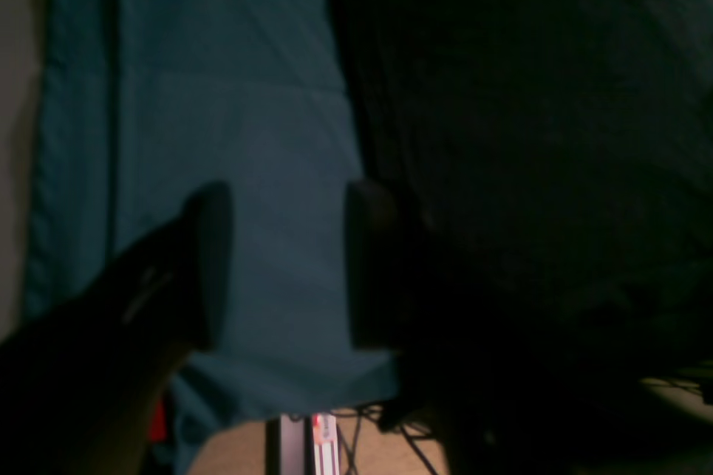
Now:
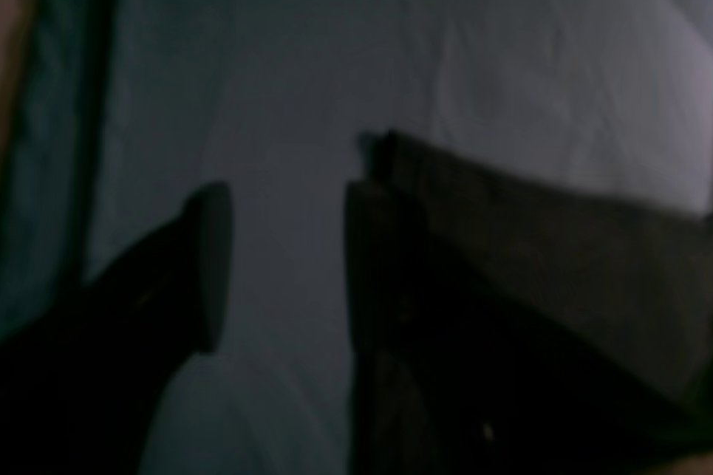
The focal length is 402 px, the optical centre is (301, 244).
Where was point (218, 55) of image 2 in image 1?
out of view
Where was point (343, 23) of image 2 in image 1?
out of view
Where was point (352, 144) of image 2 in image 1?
out of view
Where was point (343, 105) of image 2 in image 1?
out of view
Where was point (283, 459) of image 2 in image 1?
[279, 42]
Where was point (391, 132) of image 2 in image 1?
out of view
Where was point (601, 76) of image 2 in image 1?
out of view
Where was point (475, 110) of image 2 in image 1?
out of view
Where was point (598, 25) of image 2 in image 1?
out of view
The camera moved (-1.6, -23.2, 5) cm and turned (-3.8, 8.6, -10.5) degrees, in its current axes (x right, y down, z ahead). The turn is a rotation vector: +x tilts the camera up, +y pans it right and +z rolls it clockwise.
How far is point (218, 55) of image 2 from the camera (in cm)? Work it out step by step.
Same point in image 1: out of view, so can't triangulate
Estimated depth ≈ 15.7 cm
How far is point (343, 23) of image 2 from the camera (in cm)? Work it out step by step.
Same point in image 1: out of view, so can't triangulate
Estimated depth ≈ 18.5 cm
